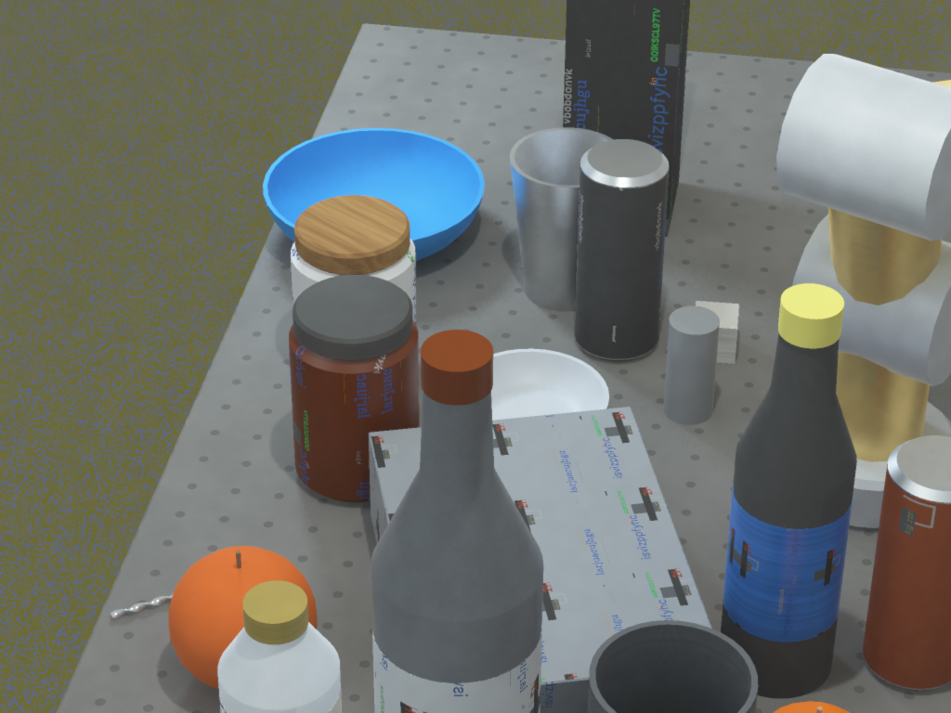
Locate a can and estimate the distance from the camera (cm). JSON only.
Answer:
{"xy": [620, 249], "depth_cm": 143.9}

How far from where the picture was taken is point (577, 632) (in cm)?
120.1

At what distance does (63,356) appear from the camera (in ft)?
9.661

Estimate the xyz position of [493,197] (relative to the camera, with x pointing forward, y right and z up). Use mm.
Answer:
(1649, 12, 110)

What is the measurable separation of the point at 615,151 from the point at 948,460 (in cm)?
33.5

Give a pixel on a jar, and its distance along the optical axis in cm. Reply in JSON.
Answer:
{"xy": [350, 379], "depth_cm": 132.0}

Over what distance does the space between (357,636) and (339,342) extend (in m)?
0.160

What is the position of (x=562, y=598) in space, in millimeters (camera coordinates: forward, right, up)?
(1222, 44, -123)

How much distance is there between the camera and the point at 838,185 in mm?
1217

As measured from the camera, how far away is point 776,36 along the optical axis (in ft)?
11.883

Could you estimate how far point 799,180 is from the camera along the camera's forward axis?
4.039ft

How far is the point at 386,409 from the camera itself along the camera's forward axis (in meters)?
1.339

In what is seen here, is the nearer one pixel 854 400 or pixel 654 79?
pixel 854 400

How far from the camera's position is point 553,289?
1.526 m

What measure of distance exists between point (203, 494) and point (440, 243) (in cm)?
26.0

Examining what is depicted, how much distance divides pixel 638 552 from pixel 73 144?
2.239 m

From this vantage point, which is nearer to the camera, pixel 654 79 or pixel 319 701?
pixel 319 701

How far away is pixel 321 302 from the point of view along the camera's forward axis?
133.9 centimetres

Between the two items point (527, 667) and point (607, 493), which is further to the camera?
point (607, 493)
